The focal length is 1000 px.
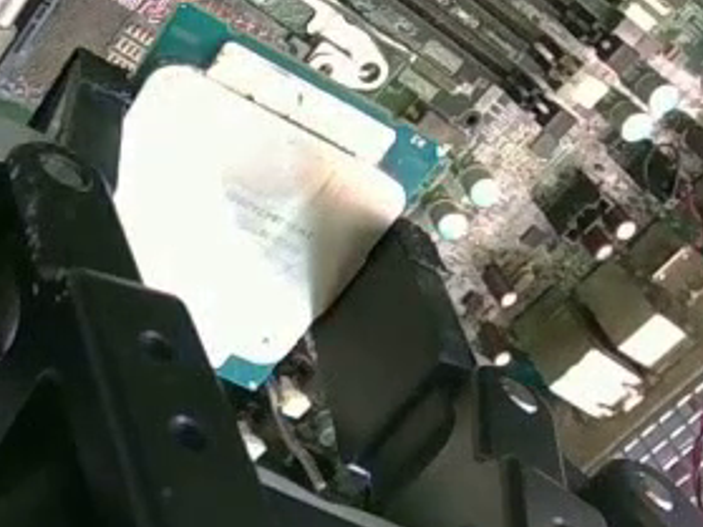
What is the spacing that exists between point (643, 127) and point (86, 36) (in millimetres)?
142

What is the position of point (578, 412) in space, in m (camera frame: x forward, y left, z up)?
(0.310, -0.065, -0.043)

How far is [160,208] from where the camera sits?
0.470 feet

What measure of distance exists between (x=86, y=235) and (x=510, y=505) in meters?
0.050

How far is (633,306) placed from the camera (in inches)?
11.35

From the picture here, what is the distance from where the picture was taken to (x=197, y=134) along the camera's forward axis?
138 mm

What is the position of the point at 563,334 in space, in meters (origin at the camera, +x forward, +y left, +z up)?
(0.294, -0.058, -0.019)

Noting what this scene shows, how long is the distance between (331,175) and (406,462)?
0.139 feet

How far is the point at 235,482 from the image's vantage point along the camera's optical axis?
0.258 feet

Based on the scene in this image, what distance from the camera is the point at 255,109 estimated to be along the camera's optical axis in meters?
0.138

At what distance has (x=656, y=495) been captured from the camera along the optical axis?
12.2cm

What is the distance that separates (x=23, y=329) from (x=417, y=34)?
0.571ft

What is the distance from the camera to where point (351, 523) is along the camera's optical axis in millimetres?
96

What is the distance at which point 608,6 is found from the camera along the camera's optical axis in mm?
252

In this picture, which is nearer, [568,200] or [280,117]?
[280,117]

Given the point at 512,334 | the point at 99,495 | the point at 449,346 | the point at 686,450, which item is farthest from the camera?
the point at 512,334

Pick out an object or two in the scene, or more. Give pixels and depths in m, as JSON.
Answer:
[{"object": "cpu", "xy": [258, 215], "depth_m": 0.147}]

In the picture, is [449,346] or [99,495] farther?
[449,346]
